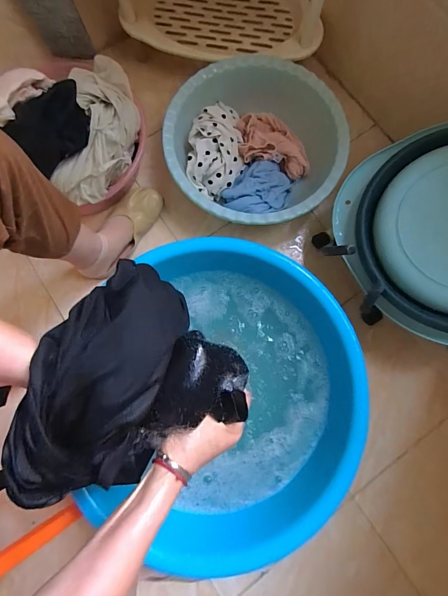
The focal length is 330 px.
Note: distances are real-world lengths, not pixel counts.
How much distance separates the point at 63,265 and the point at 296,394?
575mm

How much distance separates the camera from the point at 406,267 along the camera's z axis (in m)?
0.544

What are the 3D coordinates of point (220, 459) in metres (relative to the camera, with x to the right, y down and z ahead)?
(-0.004, 0.278, 0.633)

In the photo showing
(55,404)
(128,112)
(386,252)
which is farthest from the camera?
(128,112)

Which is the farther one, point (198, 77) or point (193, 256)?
point (198, 77)

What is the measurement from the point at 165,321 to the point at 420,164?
49.5 cm

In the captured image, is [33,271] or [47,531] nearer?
[47,531]

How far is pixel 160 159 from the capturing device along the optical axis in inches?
31.60

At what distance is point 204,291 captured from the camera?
0.676 meters

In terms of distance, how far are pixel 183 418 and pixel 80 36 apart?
83.3cm

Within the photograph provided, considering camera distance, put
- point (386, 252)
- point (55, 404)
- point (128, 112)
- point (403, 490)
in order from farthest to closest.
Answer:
point (403, 490) → point (128, 112) → point (386, 252) → point (55, 404)

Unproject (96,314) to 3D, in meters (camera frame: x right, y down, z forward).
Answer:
(-0.130, 0.013, 0.347)

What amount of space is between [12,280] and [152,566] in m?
0.607

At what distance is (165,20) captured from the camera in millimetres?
741

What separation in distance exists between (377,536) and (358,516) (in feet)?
0.153

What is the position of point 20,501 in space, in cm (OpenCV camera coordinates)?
(-18.3, 17.8, 33.1)

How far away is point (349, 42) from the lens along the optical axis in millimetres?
745

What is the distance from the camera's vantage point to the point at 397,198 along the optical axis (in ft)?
1.780

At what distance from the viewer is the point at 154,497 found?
354 mm

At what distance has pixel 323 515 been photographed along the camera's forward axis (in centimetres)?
53.3

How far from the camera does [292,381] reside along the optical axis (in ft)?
2.109

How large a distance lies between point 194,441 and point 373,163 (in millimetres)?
553

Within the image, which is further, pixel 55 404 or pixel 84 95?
pixel 84 95
